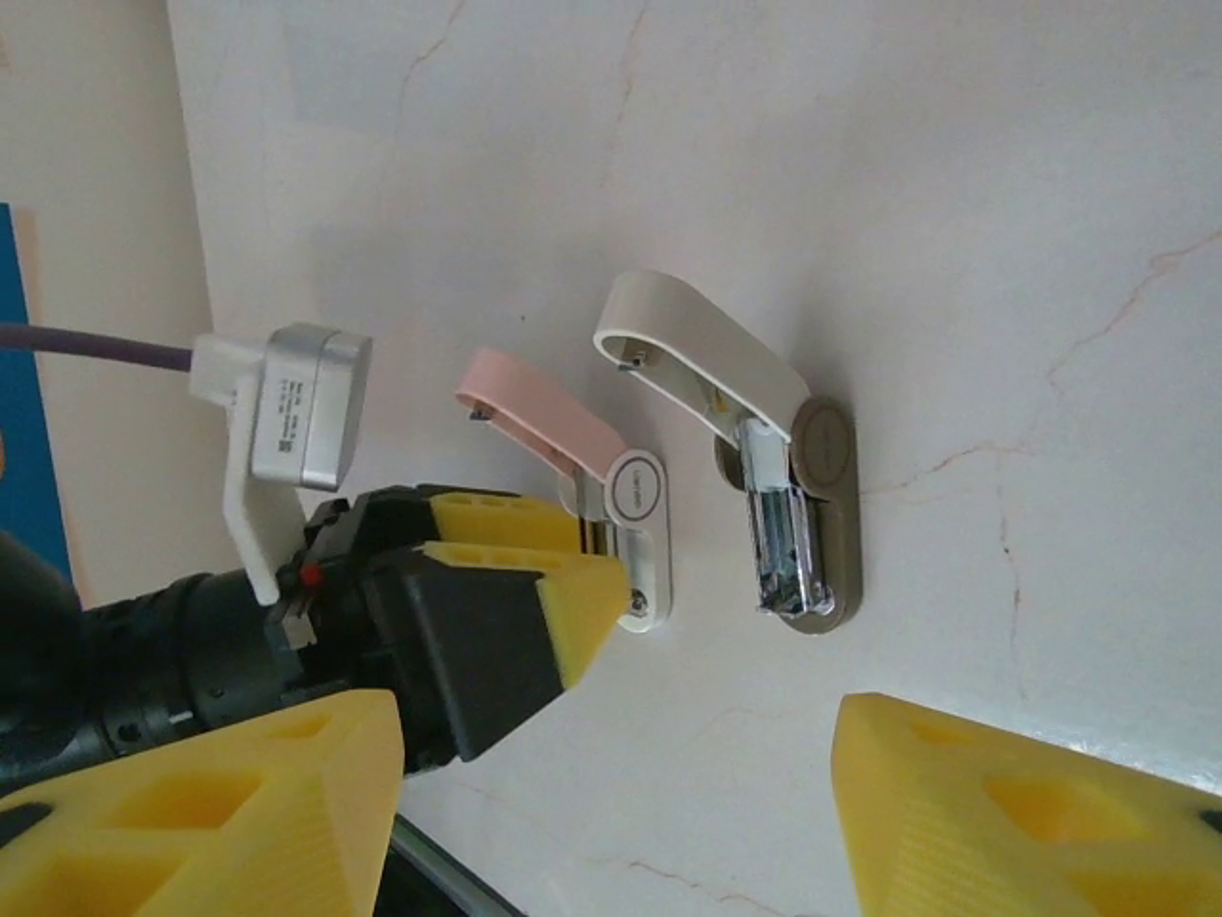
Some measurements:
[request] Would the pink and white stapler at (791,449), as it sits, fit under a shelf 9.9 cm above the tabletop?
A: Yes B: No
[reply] A
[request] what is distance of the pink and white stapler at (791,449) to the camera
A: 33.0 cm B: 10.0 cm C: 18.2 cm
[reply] C
